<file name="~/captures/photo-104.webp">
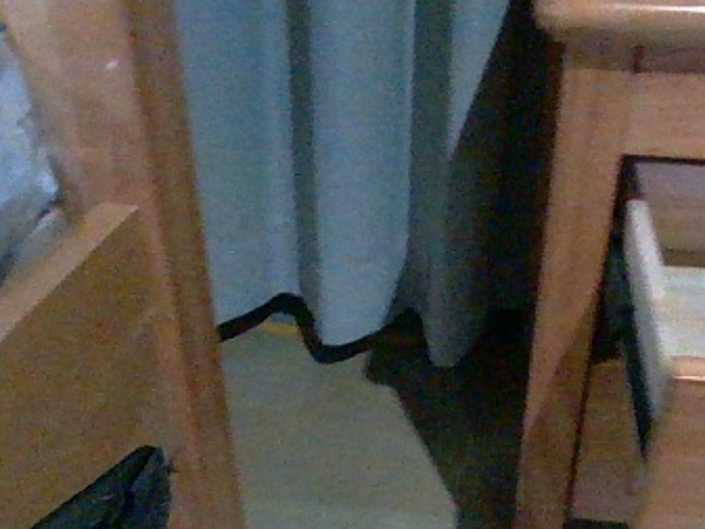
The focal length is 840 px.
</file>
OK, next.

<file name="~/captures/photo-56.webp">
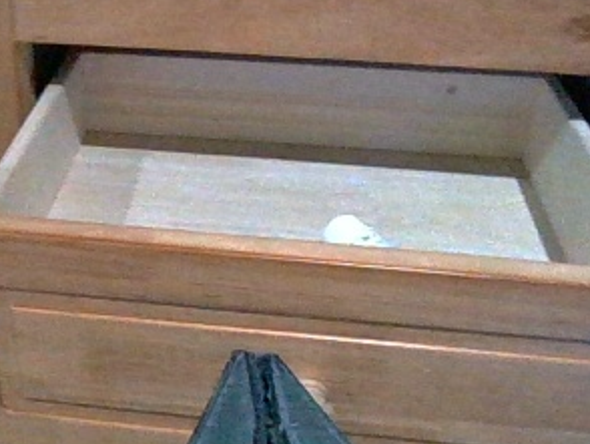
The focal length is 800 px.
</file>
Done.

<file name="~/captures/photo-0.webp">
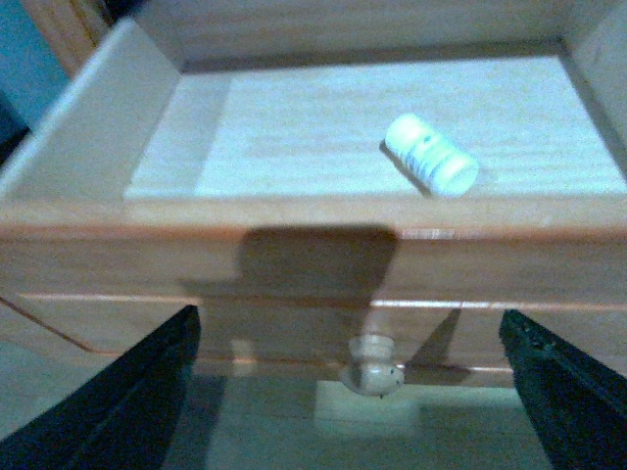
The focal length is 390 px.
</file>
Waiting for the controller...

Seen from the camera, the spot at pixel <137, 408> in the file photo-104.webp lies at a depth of 46.0 cm.
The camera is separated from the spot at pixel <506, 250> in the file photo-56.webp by 49.9 cm.
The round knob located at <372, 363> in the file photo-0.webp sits 14.8 cm from the camera.
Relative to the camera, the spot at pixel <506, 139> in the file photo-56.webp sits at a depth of 56.7 cm.
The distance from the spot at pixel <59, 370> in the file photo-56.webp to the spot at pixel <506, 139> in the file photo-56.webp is 35.4 cm.
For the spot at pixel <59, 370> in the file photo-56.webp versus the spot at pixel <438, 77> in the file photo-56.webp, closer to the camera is the spot at pixel <59, 370> in the file photo-56.webp.
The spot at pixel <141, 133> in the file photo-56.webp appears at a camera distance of 56.5 cm.
